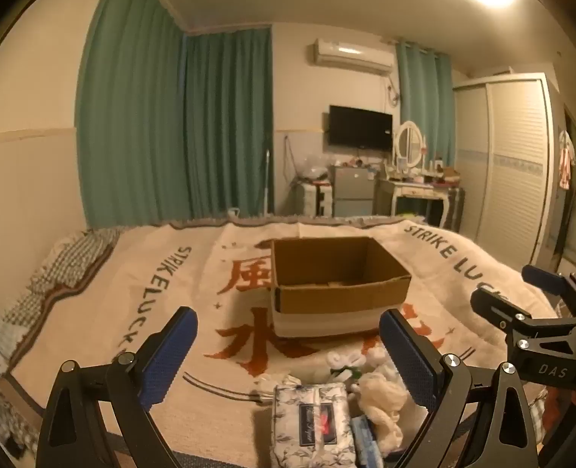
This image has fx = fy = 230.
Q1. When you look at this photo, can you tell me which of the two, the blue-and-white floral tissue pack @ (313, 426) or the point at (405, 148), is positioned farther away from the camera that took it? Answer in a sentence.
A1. From the camera's viewpoint, the farther of the blue-and-white floral tissue pack @ (313, 426) and the point at (405, 148) is the point at (405, 148).

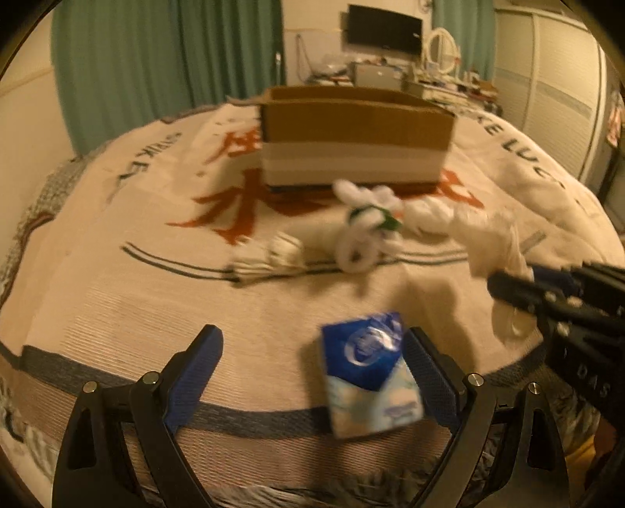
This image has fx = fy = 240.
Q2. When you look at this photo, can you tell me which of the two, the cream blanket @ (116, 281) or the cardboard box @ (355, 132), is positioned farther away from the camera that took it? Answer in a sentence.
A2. From the camera's viewpoint, the farther of the cream blanket @ (116, 281) and the cardboard box @ (355, 132) is the cardboard box.

